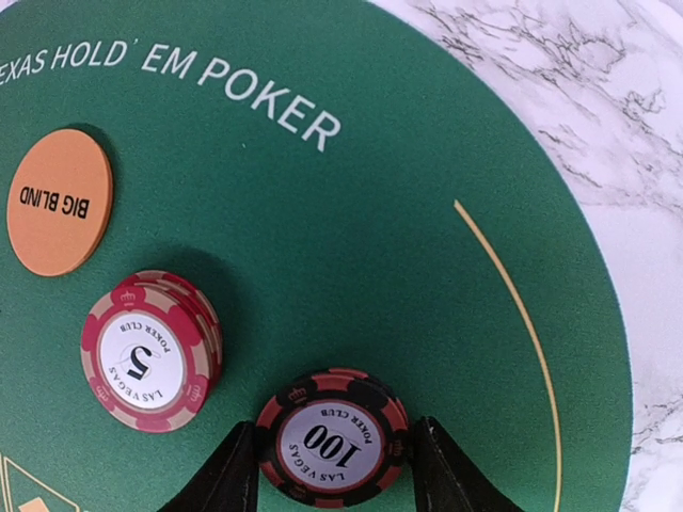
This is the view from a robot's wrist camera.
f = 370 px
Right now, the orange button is 0.115 meters from the gripper tips.
